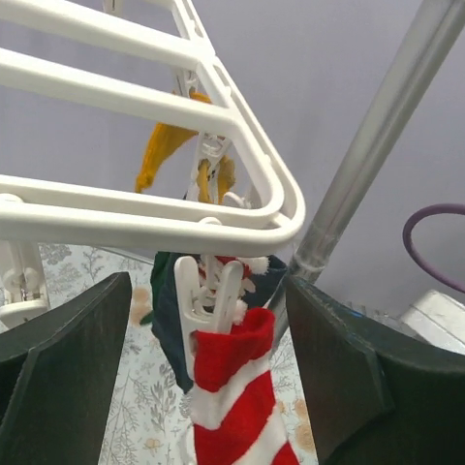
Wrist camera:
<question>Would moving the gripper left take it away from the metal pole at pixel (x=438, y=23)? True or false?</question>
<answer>true</answer>
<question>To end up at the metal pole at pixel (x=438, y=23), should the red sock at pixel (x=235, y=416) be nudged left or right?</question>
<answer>right</answer>
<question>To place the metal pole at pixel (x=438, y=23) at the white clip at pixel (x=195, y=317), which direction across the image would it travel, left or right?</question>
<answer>left</answer>
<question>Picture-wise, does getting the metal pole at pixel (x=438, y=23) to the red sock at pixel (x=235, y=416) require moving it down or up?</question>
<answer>down</answer>
